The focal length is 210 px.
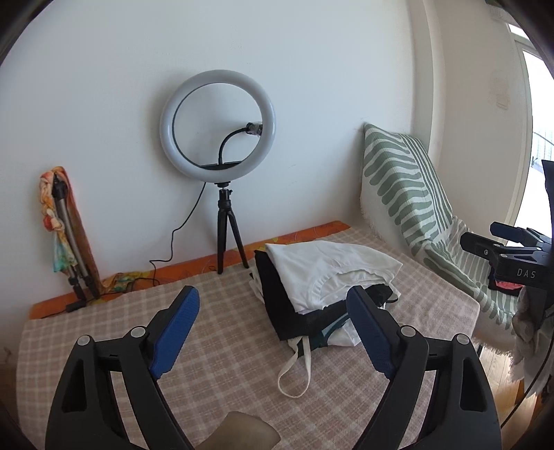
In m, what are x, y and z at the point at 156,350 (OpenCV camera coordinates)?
(-0.042, 0.044, 0.060)

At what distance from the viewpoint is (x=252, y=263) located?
54.8 centimetres

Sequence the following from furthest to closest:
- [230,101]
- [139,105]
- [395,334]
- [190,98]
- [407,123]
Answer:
[407,123] → [230,101] → [190,98] → [139,105] → [395,334]

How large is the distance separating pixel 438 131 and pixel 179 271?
1433 millimetres

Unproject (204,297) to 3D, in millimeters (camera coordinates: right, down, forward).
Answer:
(-150, 150, 430)

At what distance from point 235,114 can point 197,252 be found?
37.7cm

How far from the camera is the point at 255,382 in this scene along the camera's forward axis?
26.8 cm

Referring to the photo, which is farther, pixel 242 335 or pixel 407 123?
pixel 407 123

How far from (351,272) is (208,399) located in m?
0.344

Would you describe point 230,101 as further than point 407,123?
No

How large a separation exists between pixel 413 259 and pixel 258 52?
0.781 metres

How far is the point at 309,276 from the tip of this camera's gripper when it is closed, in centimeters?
26.3

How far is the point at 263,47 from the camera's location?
1.296ft

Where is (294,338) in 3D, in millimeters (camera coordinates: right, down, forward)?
(36, 180, 315)

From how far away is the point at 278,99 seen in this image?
19.33 inches

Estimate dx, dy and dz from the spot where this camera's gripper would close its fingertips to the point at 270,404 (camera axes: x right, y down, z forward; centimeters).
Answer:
(-0.4, 22.1, 10.2)

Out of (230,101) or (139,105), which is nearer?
(139,105)

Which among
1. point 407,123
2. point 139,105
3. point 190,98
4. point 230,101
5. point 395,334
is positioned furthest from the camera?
point 407,123

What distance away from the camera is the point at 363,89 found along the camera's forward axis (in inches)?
24.25

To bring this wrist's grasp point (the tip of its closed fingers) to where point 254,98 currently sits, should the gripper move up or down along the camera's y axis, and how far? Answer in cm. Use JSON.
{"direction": "up", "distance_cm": 29.4}

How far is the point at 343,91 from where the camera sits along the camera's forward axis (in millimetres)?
580

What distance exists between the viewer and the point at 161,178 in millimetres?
427

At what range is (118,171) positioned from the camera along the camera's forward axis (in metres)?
0.361

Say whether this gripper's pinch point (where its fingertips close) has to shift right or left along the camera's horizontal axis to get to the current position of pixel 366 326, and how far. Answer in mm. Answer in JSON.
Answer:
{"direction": "right", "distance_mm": 42}

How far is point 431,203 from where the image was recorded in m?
0.740

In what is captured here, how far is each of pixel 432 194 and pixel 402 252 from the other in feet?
1.297

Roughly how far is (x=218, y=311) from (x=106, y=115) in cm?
48.1
